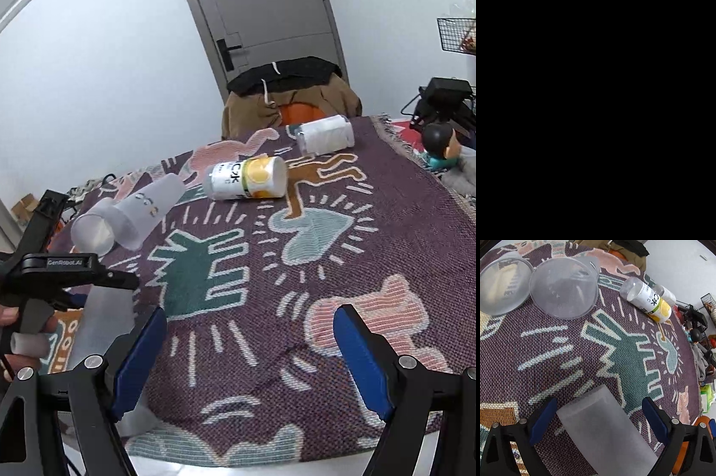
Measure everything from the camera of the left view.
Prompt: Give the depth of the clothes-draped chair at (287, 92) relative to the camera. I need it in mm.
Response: 972 mm

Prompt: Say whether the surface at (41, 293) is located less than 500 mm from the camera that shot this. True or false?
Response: true

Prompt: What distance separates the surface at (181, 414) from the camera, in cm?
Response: 18.7 cm

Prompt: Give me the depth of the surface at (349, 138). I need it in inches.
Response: 16.7 in

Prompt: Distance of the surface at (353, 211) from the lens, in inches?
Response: 12.5 in

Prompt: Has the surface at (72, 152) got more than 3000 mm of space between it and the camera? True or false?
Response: false

